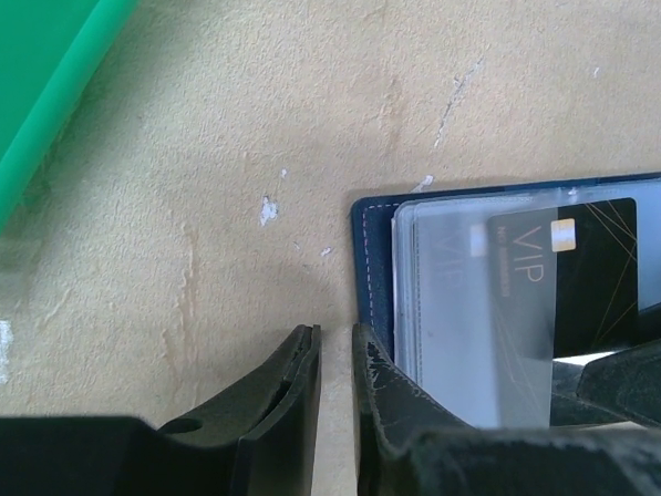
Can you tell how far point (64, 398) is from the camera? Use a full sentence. Measured from the camera, point (64, 398) is 5.4 inches away.
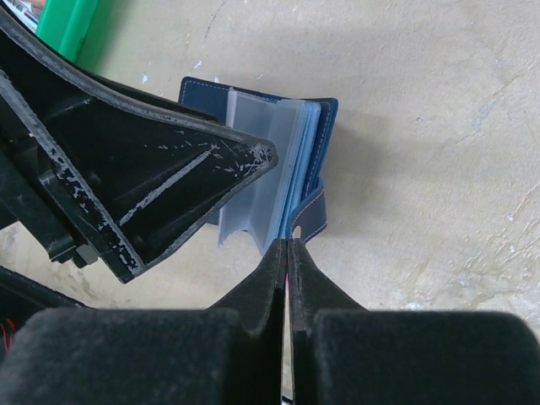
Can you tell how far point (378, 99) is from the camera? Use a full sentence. Measured from the camera, point (378, 99) is 9.2 inches away.
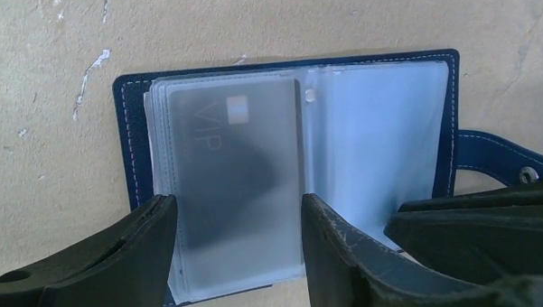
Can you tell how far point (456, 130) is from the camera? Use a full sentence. Measured from the camera, point (456, 130) is 7.9 inches away.
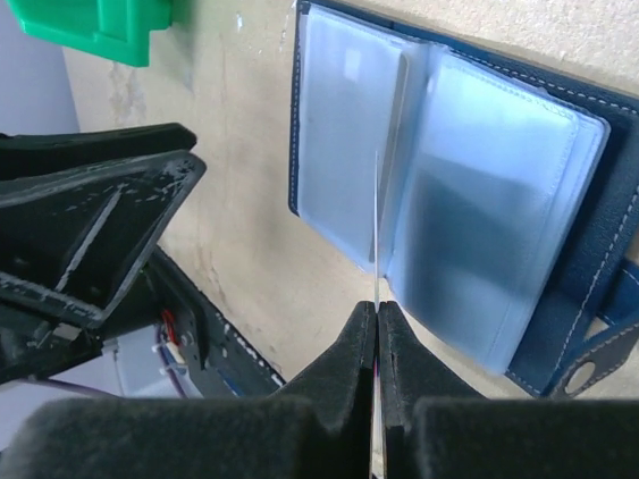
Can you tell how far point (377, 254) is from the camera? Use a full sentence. Measured from the camera, point (377, 254) is 7.9 inches away.
